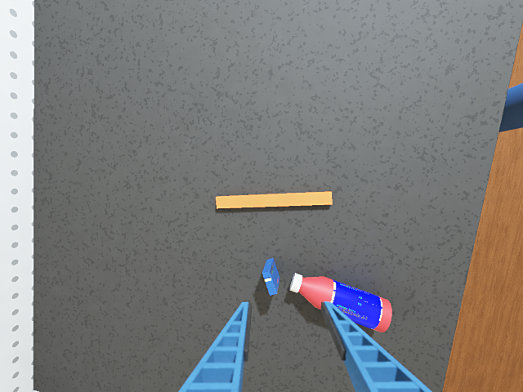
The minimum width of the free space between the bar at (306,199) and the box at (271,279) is 9.8 cm.
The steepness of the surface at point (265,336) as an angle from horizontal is 0 deg.
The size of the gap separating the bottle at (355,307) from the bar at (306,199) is 11.9 cm.
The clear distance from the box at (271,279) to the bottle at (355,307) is 2.1 cm.
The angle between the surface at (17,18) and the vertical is 0 deg.
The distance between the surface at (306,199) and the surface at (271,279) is 14.6 cm.
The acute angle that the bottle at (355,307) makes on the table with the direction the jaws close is 18 deg.
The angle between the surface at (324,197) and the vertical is 89 deg.
